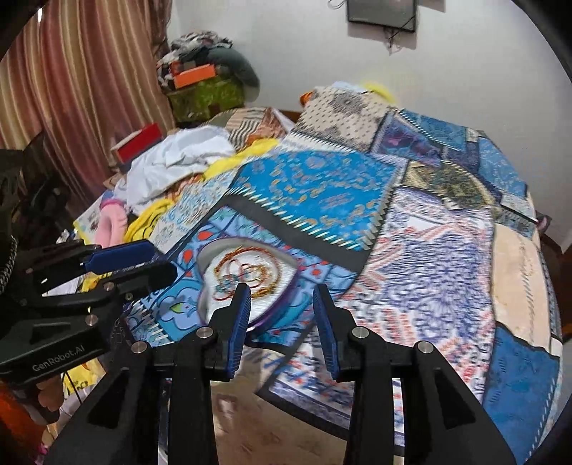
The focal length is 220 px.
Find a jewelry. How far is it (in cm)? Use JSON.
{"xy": [259, 277], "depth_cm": 20.1}
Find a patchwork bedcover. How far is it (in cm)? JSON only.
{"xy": [406, 210], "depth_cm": 26.5}
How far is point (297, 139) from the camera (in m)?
0.56
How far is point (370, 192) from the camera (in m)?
0.29
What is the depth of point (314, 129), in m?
0.55
